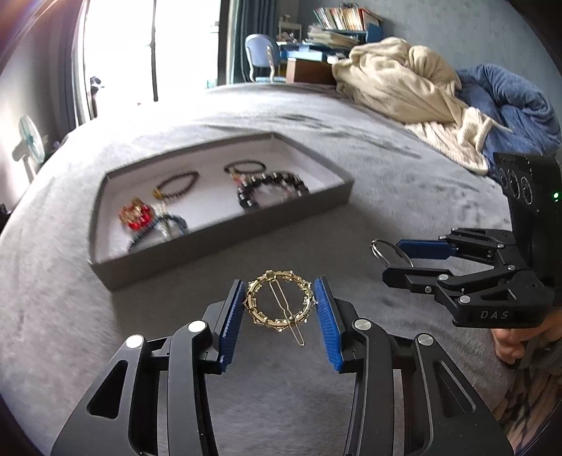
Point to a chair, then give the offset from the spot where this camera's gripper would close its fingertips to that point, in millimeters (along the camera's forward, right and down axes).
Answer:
(260, 56), offset (997, -143, -1246)

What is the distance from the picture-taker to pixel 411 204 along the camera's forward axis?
291mm

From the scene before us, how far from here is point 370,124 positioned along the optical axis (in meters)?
0.70

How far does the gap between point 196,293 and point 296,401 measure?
109mm

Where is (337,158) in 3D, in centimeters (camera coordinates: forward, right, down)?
(37.1, 10.2, -13.5)

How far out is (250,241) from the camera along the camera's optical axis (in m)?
0.20

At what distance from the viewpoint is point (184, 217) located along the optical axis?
223mm

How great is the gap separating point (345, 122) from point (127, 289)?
2.375 feet

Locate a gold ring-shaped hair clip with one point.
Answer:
(278, 322)

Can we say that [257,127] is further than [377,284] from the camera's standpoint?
Yes

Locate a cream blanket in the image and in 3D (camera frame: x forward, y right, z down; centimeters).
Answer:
[404, 84], at (68.3, 55.2, -66.0)

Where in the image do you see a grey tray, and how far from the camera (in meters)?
(224,243), 0.189 meters

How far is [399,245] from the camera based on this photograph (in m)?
0.18

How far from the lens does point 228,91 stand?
839 millimetres

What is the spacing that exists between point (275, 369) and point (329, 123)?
2.049 ft

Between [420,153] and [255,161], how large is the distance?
0.53m

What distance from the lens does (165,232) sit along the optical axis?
0.644 ft

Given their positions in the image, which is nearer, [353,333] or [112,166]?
[353,333]

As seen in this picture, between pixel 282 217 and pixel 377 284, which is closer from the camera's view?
pixel 377 284

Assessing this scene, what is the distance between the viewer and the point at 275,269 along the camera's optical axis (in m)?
0.18

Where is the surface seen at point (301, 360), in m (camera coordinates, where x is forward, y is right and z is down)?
(0.125, 0.013, 0.085)
